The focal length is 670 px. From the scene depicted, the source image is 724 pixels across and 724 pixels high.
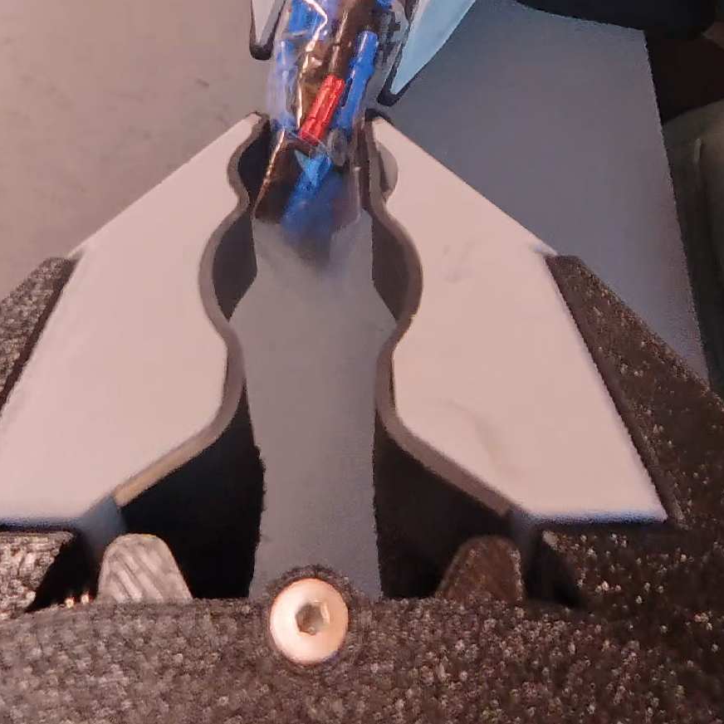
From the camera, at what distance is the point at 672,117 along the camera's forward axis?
0.38 metres

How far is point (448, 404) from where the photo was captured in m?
0.08

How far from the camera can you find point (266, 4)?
0.14m

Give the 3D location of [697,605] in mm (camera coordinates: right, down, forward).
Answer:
(28, 19, 65)

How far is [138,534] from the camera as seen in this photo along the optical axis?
69mm

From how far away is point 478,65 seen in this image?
0.26 meters

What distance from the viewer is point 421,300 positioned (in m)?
0.09

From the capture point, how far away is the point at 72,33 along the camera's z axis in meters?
0.19

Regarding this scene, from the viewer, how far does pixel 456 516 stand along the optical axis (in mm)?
76

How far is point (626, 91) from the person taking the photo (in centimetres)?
30.0
